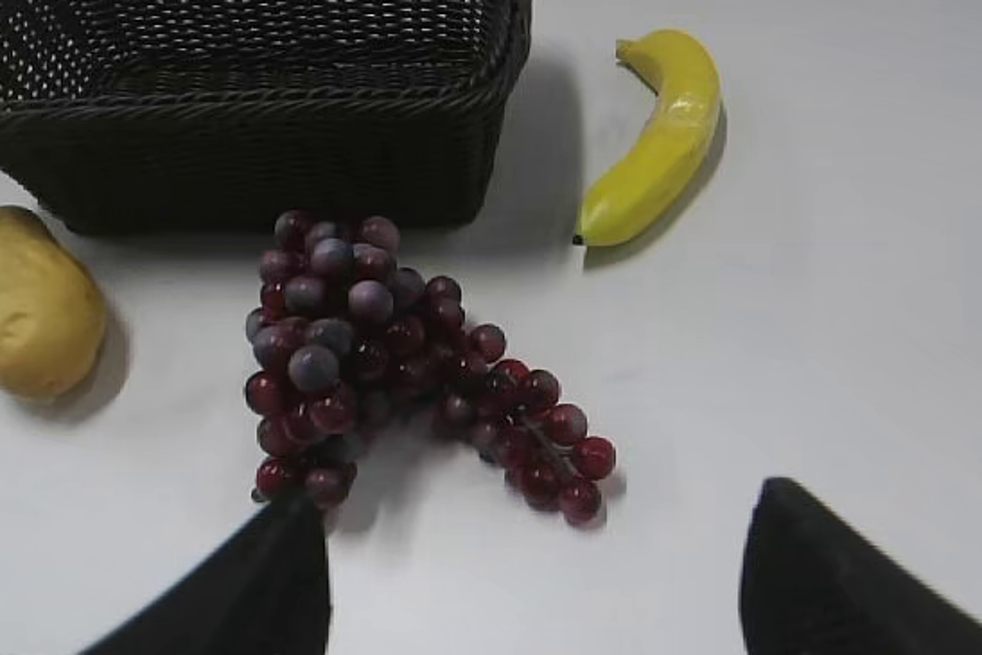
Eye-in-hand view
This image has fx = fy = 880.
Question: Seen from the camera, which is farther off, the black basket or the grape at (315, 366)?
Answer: The black basket

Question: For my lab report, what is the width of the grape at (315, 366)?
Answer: About 1.8 centimeters

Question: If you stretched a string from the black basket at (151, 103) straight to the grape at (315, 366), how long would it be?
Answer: About 15.6 centimeters

